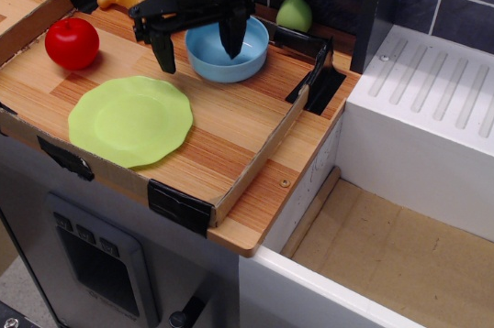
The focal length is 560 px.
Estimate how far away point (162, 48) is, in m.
0.449
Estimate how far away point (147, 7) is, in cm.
43.3
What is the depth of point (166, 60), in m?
0.463
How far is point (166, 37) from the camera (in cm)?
44.1
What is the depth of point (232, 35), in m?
0.465
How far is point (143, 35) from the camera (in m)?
0.444
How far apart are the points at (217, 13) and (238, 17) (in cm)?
1.8
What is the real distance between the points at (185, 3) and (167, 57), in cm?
5.5
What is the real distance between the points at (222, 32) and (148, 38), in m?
0.074
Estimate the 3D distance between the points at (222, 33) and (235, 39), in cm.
2.4
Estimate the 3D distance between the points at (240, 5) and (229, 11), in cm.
1.0
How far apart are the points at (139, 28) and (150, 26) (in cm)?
1.0
